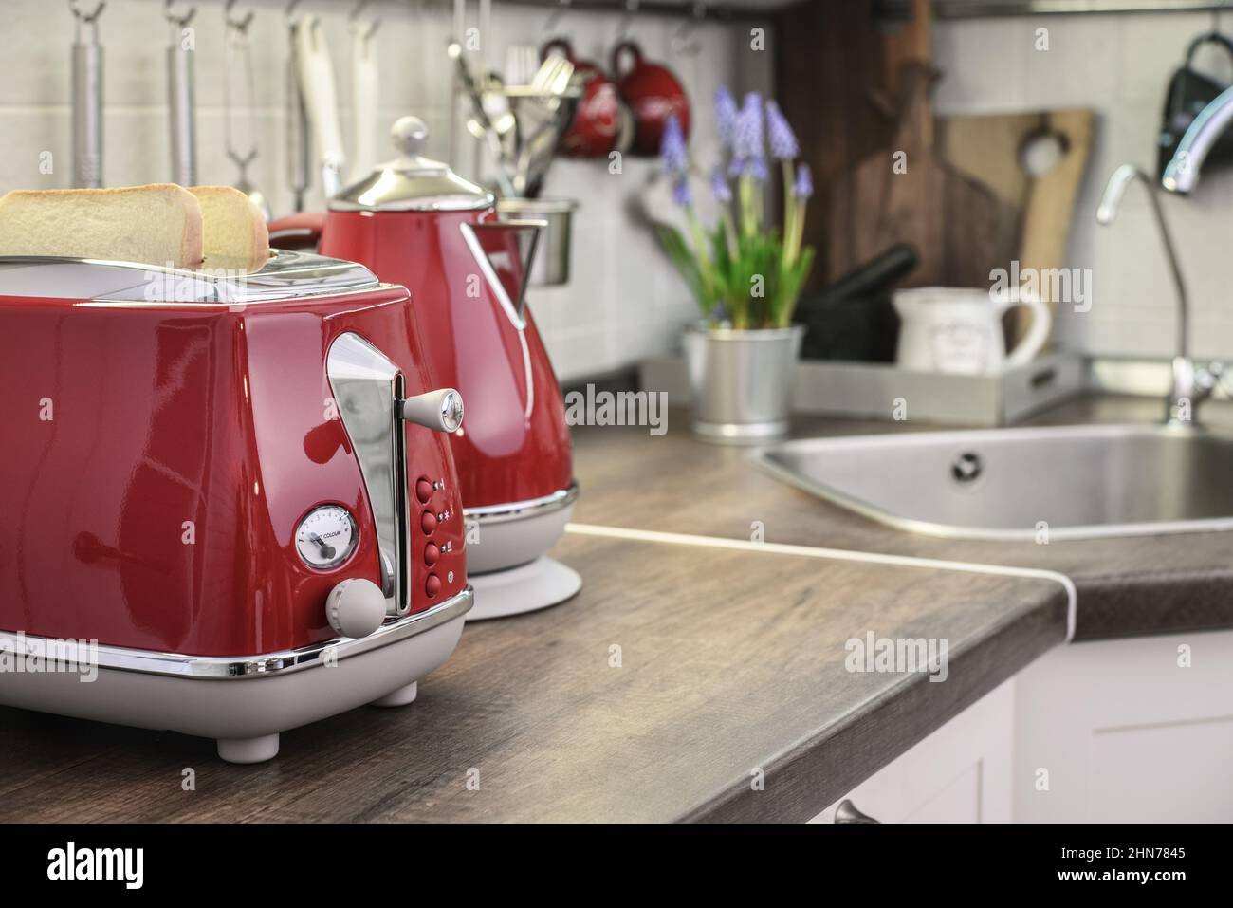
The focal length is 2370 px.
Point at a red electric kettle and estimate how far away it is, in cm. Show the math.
Location: (469, 354)
Edge pixels: (393, 128), (555, 602)
Apparent size = √((555 − 393)² + (602 − 128)²) = 501 px
True size ≈ 29.2 cm
Distance = focal length × true size / apparent size = 2370 × 29.2 / 501 = 138.1 cm
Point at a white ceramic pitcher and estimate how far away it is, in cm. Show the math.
Location: (966, 329)
Edge pixels: (899, 329), (1048, 329)
Apparent size = 1048 − 899 = 149 px
True size ≈ 12.7 cm
Distance = focal length × true size / apparent size = 2370 × 12.7 / 149 = 202.0 cm
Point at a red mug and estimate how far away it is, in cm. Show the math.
Location: (592, 110)
Edge pixels: (563, 38), (605, 156)
Apparent size = √((605 − 563)² + (156 − 38)²) = 125 px
True size ≈ 10.4 cm
Distance = focal length × true size / apparent size = 2370 × 10.4 / 125 = 197.2 cm
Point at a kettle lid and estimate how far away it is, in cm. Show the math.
Location: (412, 180)
Edge pixels: (331, 198), (491, 194)
Apparent size = √((491 − 331)² + (198 − 194)²) = 160 px
True size ≈ 9.3 cm
Distance = focal length × true size / apparent size = 2370 × 9.3 / 160 = 137.8 cm
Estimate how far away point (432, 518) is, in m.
1.236
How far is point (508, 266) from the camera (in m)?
1.396
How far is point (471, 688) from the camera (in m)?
1.303
